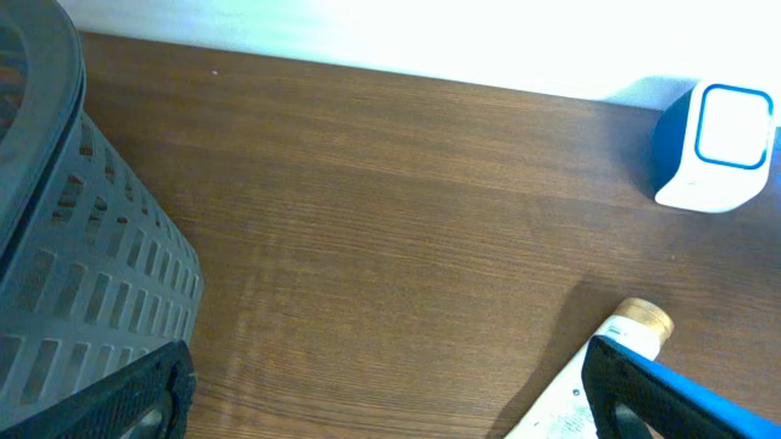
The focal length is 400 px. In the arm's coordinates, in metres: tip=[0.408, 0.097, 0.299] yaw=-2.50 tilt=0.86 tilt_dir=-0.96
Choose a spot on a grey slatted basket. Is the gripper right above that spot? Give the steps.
Grey slatted basket: at (101, 278)
Going straight down, the gripper lands at: (378, 382)
Gap right in the picture ≈ -0.159 m
Gap up in the picture ≈ 0.049 m
Picture right, in the arm's axes = (cos(yaw), sin(yaw)) = (cos(-2.50), sin(-2.50)) = (-0.801, -0.598)
Picture up, in the arm's axes = (-sin(yaw), cos(yaw)) = (0.598, -0.801)
Move = gap right · picture right + gap up · picture up = -0.159 · (-0.801, -0.598) + 0.049 · (0.598, -0.801) = (0.157, 0.056) m
New position = tip + move = (0.408, 0.097) + (0.157, 0.056) = (0.565, 0.153) m
Distance to move = √(0.157² + 0.056²) = 0.167 m
Lined up (within 0.02 m)? 0.167 ≥ 0.02, so no
